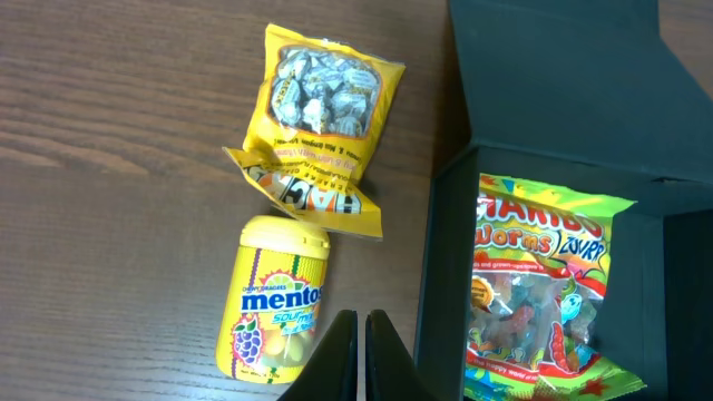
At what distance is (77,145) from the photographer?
0.263 m

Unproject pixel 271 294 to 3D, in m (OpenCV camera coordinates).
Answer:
(-0.050, 0.052, 0.203)

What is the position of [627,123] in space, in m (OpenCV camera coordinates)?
(0.179, -0.052, 0.239)

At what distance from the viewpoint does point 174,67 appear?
28.1cm

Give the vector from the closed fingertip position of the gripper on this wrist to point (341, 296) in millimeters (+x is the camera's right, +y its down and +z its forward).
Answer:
(-12, 35, 167)

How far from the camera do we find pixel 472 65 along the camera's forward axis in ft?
0.830

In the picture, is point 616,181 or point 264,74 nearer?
point 616,181

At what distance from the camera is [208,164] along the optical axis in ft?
0.885

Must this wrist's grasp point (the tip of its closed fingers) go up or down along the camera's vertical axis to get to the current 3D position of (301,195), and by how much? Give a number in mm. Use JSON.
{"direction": "up", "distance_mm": 38}

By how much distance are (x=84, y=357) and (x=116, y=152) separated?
143mm

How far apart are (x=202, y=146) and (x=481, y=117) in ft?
0.656

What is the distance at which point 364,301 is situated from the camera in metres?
0.264

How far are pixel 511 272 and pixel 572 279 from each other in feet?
0.173

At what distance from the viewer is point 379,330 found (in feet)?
0.260

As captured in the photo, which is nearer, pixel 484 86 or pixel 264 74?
pixel 484 86

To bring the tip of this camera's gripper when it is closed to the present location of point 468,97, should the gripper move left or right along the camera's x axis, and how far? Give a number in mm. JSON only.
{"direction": "right", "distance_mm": 70}

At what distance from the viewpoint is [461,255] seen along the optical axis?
0.208 m

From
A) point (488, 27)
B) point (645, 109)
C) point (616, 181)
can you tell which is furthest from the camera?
point (488, 27)

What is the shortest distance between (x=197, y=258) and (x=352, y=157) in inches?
5.21

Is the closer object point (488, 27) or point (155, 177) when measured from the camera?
point (155, 177)

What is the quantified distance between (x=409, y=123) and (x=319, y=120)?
0.268ft

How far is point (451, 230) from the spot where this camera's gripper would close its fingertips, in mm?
148

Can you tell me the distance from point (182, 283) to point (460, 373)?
19.2 cm

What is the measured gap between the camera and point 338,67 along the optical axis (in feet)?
0.860

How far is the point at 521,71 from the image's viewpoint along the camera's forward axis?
0.257 meters

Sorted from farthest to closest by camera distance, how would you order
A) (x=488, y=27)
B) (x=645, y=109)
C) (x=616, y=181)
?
1. (x=488, y=27)
2. (x=645, y=109)
3. (x=616, y=181)

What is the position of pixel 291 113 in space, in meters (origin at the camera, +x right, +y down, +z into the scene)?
(-0.047, -0.061, 0.249)
